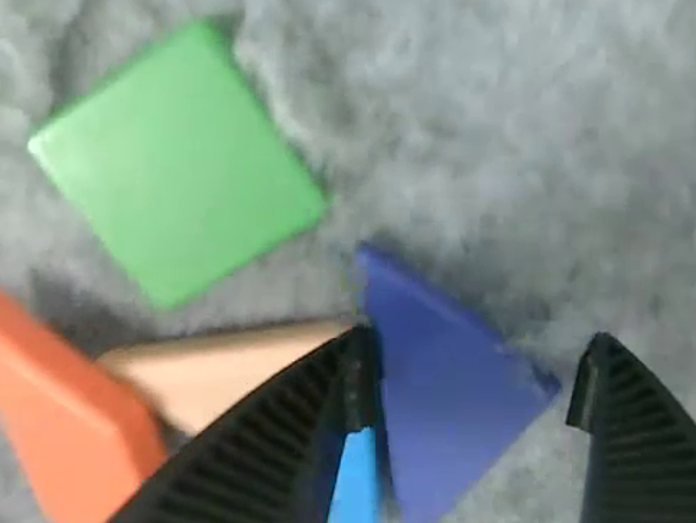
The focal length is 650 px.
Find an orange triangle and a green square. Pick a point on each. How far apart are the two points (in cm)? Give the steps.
Orange triangle: pixel (87, 444), depth: about 11.7 cm
Green square: pixel (176, 166), depth: about 10.4 cm
Difference across the image: about 5.2 cm
Depth difference = 11.7 - 10.4 = 1.3 cm
Straight-line distance = sqrt(difference across the image^2 + depth difference^2) = sqrt(5.2^2 + 1.3^2) = 5.4 cm
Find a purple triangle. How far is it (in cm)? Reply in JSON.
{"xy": [459, 393], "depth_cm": 12.5}
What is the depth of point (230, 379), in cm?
11.8
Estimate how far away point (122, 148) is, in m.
0.10
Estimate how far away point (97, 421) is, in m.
0.12
